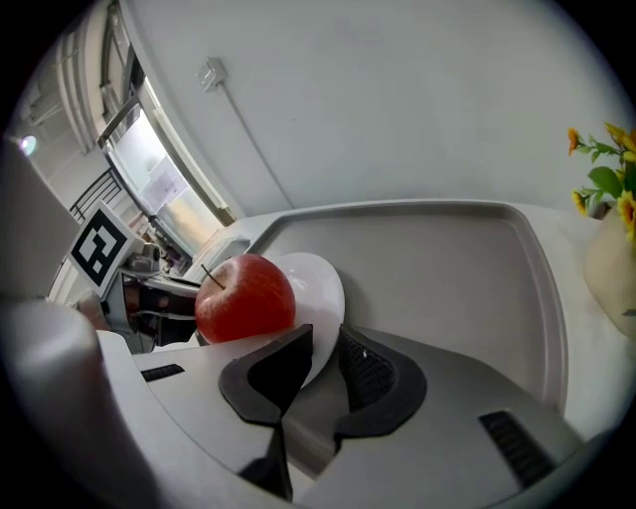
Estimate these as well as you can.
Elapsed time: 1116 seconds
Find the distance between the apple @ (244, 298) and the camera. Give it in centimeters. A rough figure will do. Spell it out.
ten centimetres
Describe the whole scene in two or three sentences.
A gripper with black fingertips reaches toward a grey tray on a white surface, where a red apple sits by a white plate. Yellow and orange flowers in a pale vase stand on the right. On the left are a black-and-white square marker and some equipment, with a bright doorway or window behind them.
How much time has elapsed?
1116 seconds
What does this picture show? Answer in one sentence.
It shows a gripper's view of a red apple and a white plate at a grey tray, with a vase of flowers off to the right.
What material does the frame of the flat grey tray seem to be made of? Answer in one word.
Plastic
